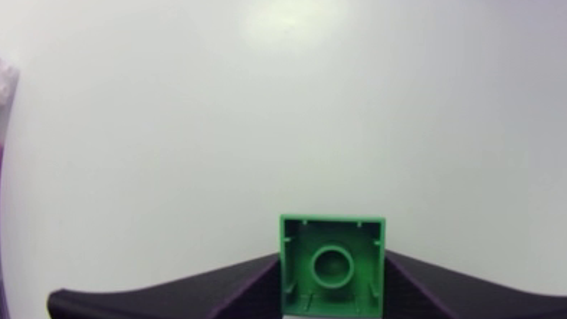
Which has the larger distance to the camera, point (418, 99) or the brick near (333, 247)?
point (418, 99)
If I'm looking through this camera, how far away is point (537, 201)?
approx. 0.119 meters
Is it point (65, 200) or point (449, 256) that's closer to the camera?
point (449, 256)
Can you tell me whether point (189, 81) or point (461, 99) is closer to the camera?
point (461, 99)
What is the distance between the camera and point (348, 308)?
approx. 0.097 meters
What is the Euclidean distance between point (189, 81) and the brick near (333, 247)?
approx. 0.107 meters
